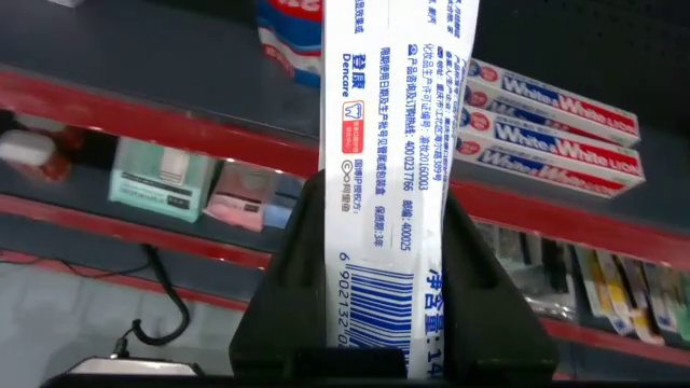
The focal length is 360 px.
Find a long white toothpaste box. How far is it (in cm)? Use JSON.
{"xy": [509, 144], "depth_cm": 33.4}
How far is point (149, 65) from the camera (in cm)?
36.3
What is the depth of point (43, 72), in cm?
34.1
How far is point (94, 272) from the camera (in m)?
1.032
